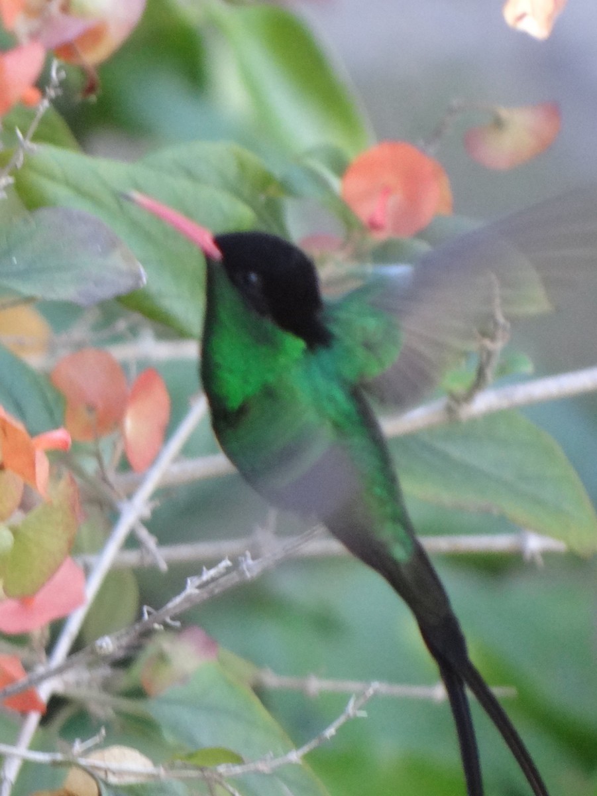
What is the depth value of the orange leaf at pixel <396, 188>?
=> 28.7 cm
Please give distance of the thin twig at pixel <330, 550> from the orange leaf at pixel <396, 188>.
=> 7.0 cm
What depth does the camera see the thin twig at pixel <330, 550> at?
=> 30.4 cm
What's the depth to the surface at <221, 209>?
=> 28.0 cm
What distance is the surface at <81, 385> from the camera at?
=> 25.2 cm
